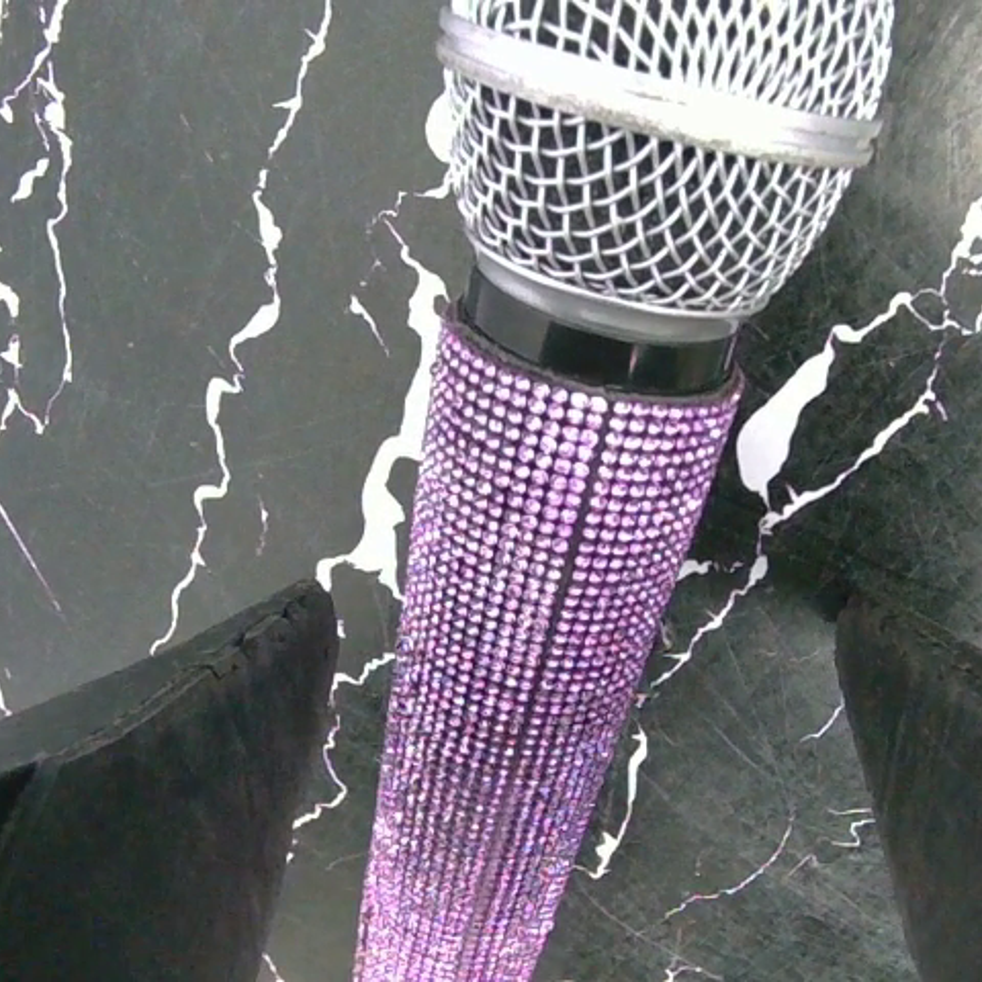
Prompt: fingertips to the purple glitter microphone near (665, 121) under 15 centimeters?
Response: yes

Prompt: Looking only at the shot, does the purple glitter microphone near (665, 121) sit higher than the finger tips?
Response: yes

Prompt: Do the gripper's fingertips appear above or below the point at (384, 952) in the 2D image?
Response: above

